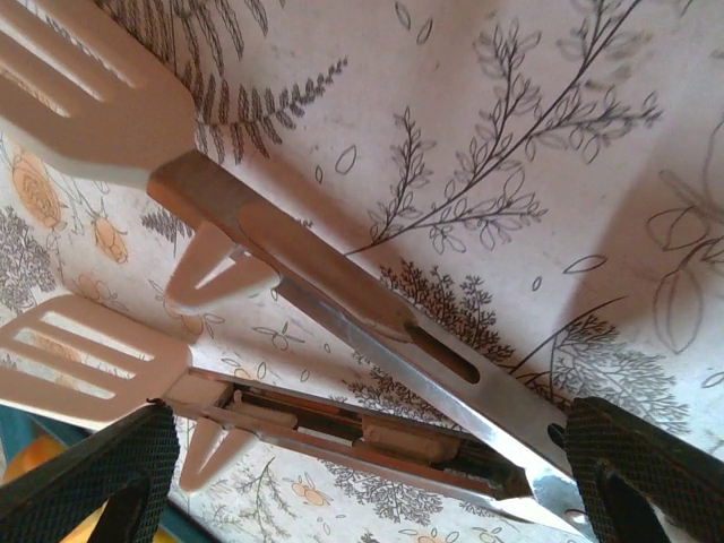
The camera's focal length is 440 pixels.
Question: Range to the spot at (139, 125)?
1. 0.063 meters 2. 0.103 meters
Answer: 2.

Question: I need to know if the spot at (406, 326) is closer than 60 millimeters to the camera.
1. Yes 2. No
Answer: 2.

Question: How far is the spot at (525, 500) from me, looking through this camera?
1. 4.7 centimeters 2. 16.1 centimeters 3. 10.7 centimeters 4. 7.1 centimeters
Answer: 3.

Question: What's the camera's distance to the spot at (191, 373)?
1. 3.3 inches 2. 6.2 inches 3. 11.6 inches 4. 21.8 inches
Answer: 2.

